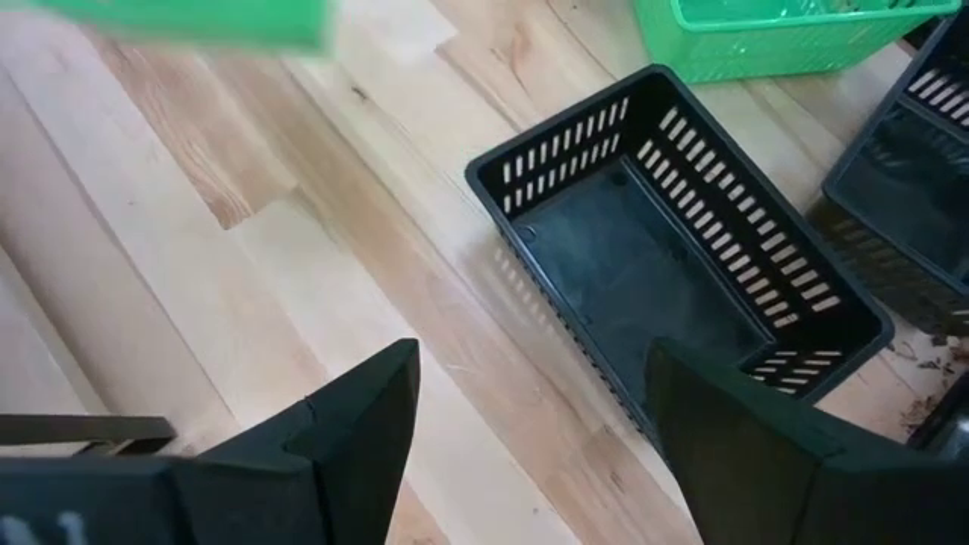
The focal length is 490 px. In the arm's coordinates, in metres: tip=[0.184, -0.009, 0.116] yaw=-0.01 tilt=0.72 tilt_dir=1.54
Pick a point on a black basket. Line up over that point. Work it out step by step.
Black basket: pixel (676, 280)
Spot straight below the gripper: (510, 410)
Offset right in the picture ≈ 0.085 m
Offset up in the picture ≈ 0.065 m
Picture right, in the arm's axes = (cos(yaw), sin(yaw)) = (cos(-0.01), sin(-0.01)) = (1.000, -0.010)
Picture up, in the arm's axes = (-sin(yaw), cos(yaw)) = (0.010, 1.000)
Move = offset right · picture right + offset up · picture up = 0.085 · (1.000, -0.010) + 0.065 · (0.010, 1.000) = (0.086, 0.064) m
Target = tip + move = (0.184, -0.009) + (0.086, 0.064) = (0.270, 0.055) m
Distance to move = √(0.086² + 0.064²) = 0.107 m
Lined up already (within 0.02 m)? 0.107 ≥ 0.02, so no
